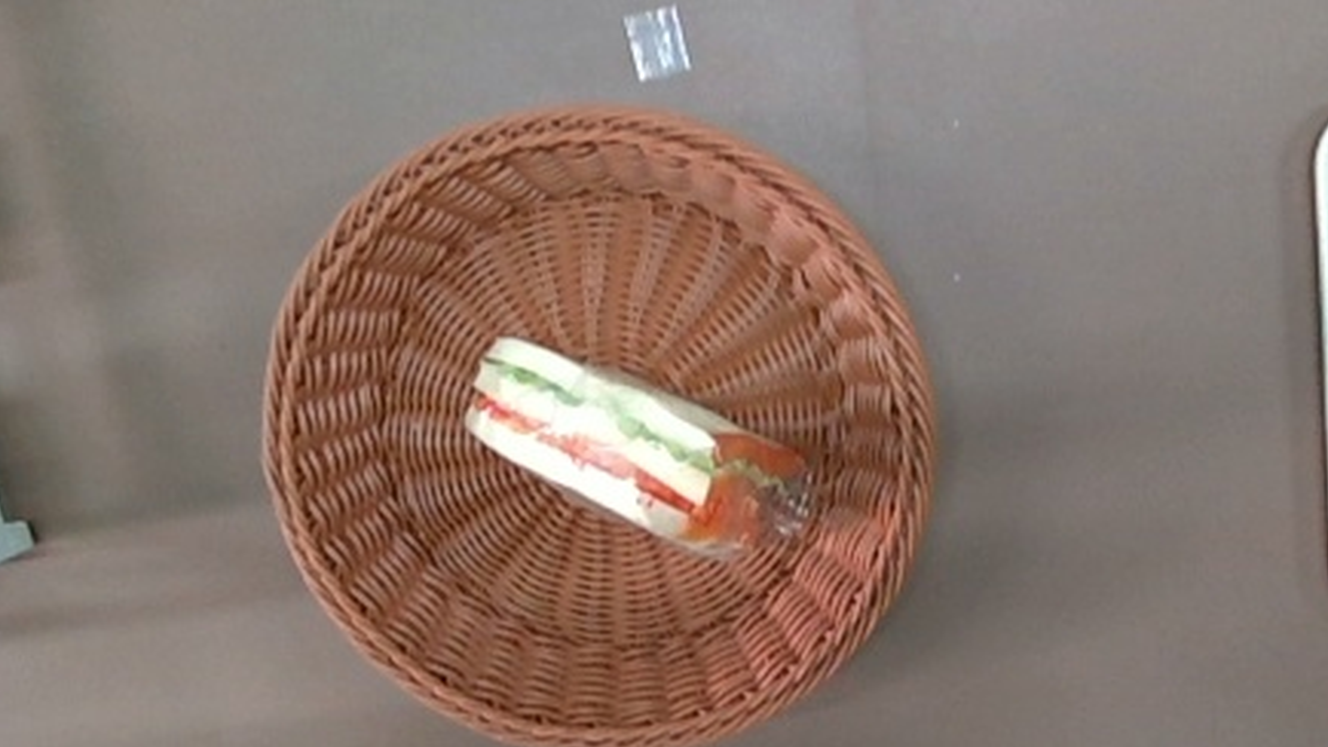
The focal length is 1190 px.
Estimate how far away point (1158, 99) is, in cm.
55.6
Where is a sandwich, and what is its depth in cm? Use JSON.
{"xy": [628, 451], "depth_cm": 47.6}
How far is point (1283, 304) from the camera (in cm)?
57.3
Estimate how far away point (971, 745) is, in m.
0.609
